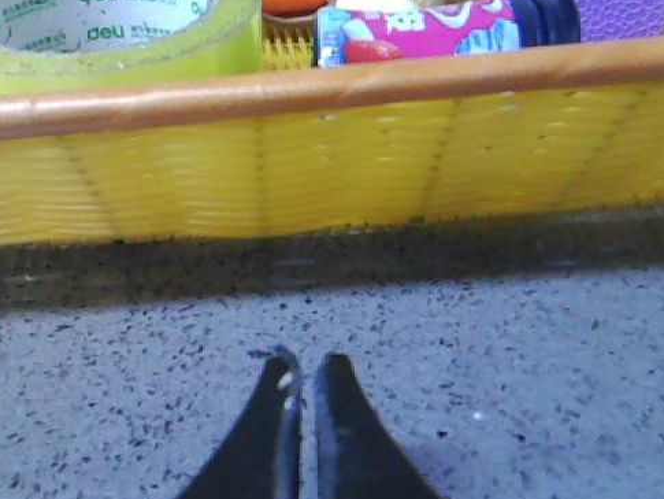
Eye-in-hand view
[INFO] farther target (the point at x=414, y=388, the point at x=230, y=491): The point at x=414, y=388.
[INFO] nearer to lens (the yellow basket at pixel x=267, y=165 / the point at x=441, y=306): The yellow basket at pixel x=267, y=165.
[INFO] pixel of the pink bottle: x=447, y=28
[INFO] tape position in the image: x=84, y=28
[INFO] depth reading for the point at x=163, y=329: 183 mm.
